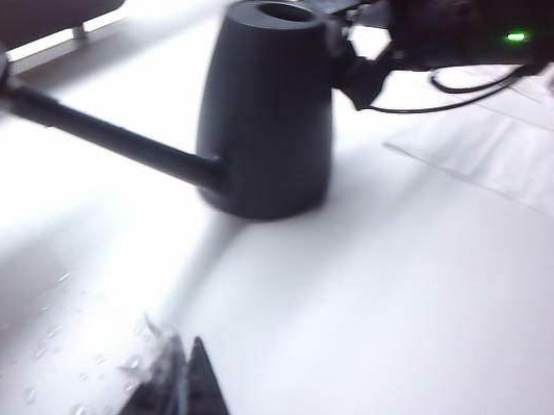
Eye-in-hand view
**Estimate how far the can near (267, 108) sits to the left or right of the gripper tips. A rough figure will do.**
Right: 37 millimetres.

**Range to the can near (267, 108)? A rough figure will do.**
382 millimetres.

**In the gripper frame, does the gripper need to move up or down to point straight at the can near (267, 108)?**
Down.

